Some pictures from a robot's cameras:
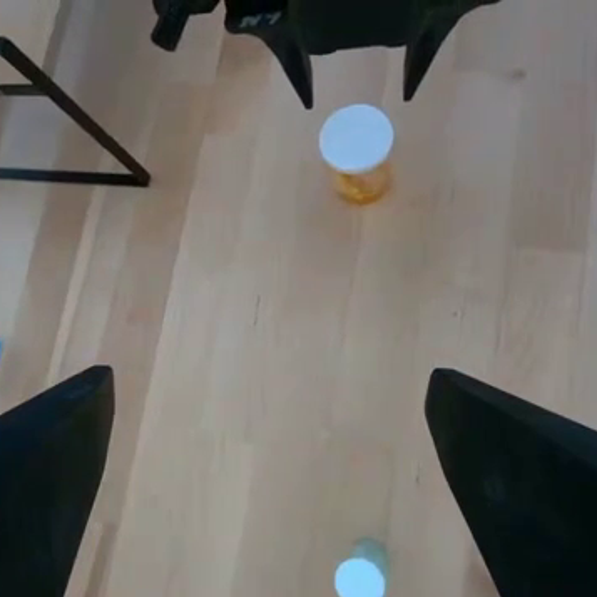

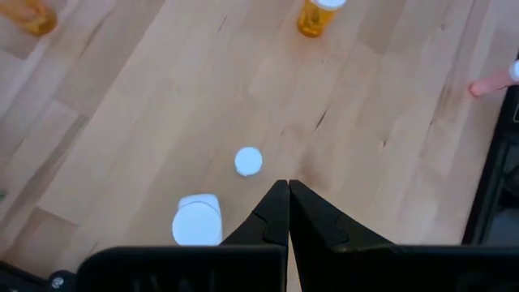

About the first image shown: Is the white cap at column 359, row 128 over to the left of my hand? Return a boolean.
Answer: false
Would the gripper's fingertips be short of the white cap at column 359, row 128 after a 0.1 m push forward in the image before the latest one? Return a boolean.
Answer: true
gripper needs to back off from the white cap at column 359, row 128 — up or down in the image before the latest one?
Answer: down
